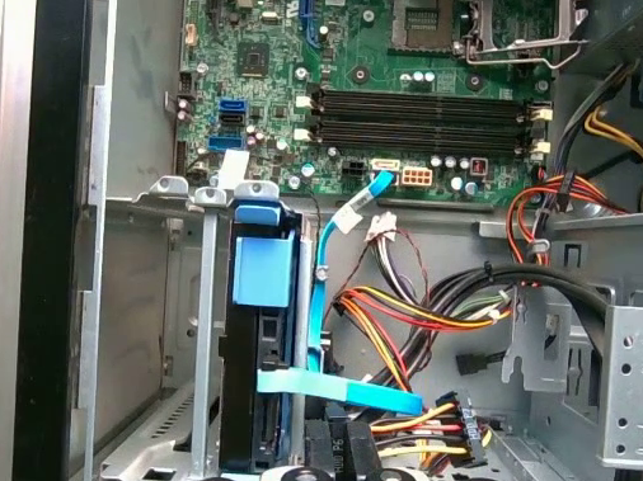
The camera is separated from the disk located at 257,359 by 197 mm.
The camera is separated from the surface at 441,97 by 324 mm.
The camera is separated from the surface at 205,411 by 196 mm.
The camera is separated from the surface at 409,37 by 331 mm.
The camera is separated from the surface at 150,55 by 288 mm.
The camera is separated from the surface at 109,199 by 193 mm.
